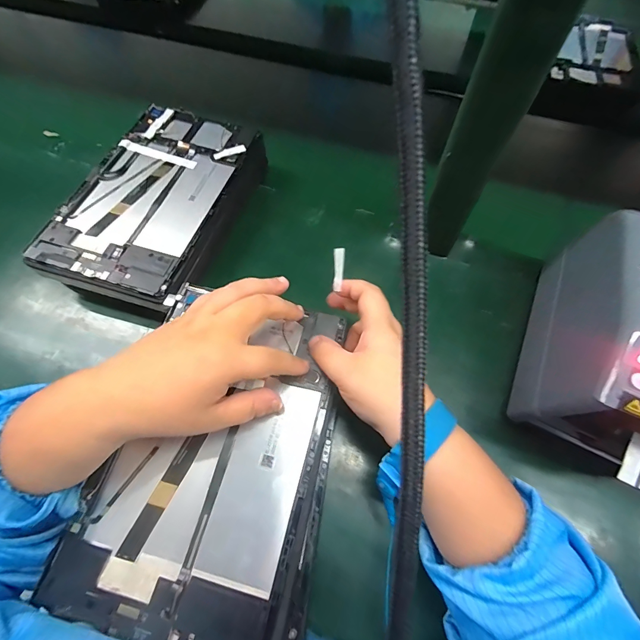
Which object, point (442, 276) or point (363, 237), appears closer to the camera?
point (442, 276)

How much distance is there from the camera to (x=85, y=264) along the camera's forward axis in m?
0.323

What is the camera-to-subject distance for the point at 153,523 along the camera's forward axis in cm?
23.4

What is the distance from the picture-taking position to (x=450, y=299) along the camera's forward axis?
1.179 feet

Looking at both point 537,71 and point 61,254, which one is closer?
point 537,71

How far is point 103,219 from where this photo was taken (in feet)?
1.154

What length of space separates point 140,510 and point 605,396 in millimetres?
303

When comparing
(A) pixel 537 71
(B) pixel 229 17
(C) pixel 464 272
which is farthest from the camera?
(B) pixel 229 17

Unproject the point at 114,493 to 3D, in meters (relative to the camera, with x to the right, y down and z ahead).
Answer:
(-0.141, 0.119, 0.244)

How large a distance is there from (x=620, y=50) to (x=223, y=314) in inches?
32.27

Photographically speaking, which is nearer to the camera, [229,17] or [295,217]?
[295,217]

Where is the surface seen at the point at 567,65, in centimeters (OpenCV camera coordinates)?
(40.4, -41.4, 53.7)

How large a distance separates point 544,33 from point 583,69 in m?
0.507

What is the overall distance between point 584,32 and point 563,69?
15.1 cm

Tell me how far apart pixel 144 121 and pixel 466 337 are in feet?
1.444

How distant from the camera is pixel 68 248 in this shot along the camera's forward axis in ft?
1.094

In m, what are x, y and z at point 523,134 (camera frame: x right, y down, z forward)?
(0.564, -0.516, 0.922)

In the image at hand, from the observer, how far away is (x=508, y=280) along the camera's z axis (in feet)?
1.206

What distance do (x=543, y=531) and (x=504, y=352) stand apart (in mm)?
170

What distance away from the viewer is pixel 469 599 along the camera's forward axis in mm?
198

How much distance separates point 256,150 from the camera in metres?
0.400

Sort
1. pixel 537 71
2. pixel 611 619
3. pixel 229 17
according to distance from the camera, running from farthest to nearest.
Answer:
pixel 229 17 > pixel 537 71 > pixel 611 619

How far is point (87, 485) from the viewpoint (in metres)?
0.243
